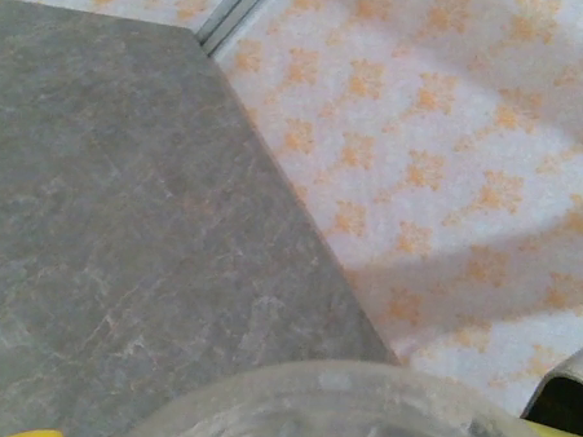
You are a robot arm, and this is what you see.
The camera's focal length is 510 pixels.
Point 126,319 lies at roughly 41.3 centimetres from the camera.
Point 491,354 lies at roughly 65.5 centimetres from the camera.
Point 307,18 is at a depth of 70.8 centimetres.
The depth offset of point 363,101 relative to point 294,318 is 11.3 centimetres.
Between point 42,313 and point 144,70, the more distant from the lens is point 144,70.
The actual distance between point 144,70 and point 491,354 is close to 56.1 centimetres.
The direct distance between point 307,18 and point 294,318 works out to 40.6 centimetres.
The estimated distance from point 363,101 to point 126,319 is 43.1 centimetres.
